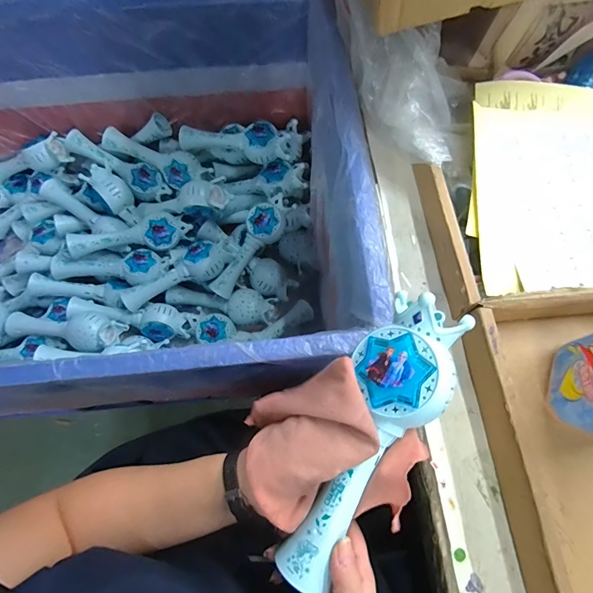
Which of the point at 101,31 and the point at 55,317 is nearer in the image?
the point at 101,31

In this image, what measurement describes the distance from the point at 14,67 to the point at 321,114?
57.6cm

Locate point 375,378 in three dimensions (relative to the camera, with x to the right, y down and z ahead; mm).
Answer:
(59, 61, 284)

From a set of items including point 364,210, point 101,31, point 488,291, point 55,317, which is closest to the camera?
point 488,291

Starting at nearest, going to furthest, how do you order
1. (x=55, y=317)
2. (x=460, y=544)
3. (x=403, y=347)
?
(x=403, y=347) → (x=460, y=544) → (x=55, y=317)

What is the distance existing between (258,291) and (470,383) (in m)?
0.483

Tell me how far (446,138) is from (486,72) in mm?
141

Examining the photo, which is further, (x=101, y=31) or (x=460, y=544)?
(x=101, y=31)

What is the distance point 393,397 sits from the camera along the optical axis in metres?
0.280

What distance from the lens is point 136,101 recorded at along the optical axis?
0.765m

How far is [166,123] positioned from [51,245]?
364mm

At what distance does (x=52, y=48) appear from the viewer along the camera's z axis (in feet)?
2.163

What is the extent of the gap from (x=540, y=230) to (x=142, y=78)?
2.368 ft

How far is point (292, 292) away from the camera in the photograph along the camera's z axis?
81.8cm

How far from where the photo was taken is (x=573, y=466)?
0.365 metres

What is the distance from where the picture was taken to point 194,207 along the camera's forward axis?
73.9 centimetres

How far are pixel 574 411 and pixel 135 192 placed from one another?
815 mm

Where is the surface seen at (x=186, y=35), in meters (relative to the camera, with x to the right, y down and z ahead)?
(-0.190, -0.449, 0.657)

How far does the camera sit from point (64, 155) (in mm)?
816

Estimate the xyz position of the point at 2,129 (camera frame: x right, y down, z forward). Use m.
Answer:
(-0.601, -0.342, 0.781)

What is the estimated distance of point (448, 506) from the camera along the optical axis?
357 mm

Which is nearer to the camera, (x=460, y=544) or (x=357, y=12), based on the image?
(x=460, y=544)

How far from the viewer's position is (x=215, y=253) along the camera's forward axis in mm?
743
